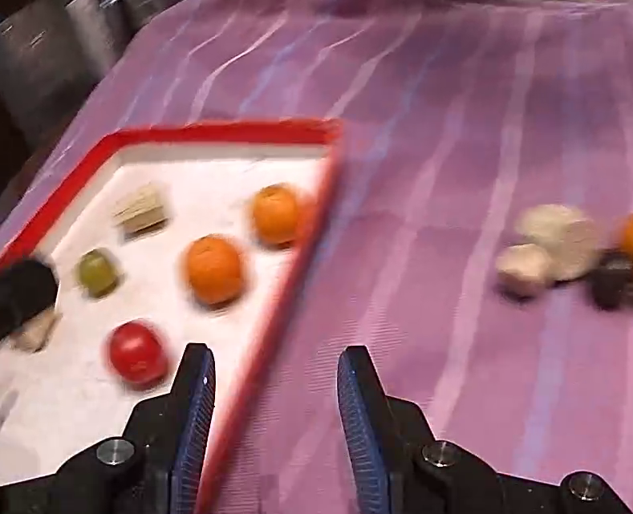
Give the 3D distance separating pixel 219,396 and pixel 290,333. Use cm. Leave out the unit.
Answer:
4.6
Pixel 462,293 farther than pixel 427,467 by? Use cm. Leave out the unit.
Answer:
15.5
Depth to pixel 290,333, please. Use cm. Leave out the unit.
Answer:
23.6
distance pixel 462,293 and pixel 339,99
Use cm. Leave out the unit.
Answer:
19.6
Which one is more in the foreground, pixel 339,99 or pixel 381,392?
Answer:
pixel 381,392
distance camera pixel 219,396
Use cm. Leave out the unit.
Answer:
22.0
